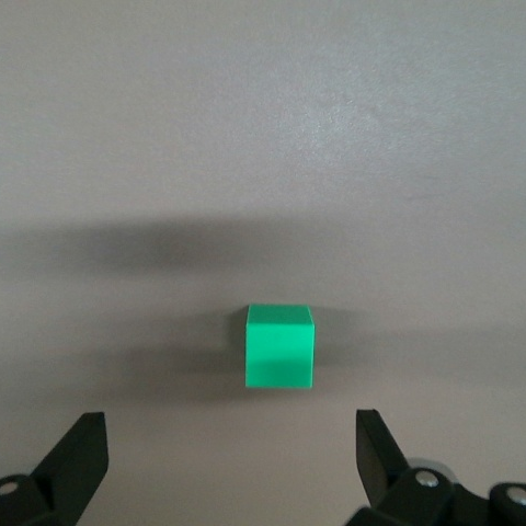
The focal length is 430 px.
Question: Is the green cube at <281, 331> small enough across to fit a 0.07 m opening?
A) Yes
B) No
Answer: A

